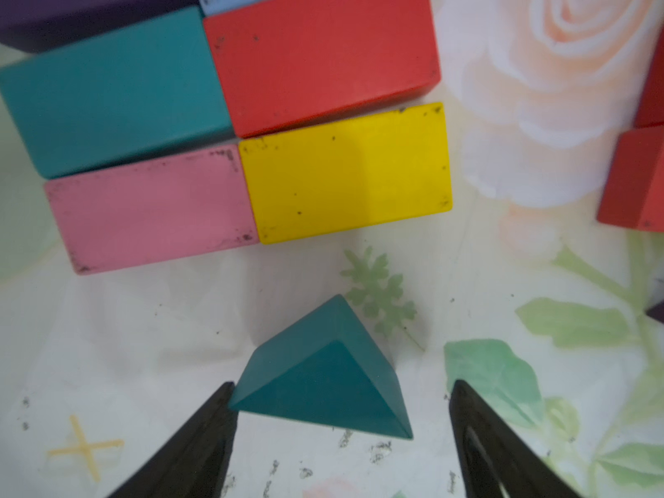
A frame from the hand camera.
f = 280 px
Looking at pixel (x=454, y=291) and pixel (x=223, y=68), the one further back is pixel (x=454, y=291).
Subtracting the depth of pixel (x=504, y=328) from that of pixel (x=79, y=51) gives -29 millimeters.
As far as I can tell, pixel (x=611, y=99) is 87 millimeters from the camera.
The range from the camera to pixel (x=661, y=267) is 98 millimeters.
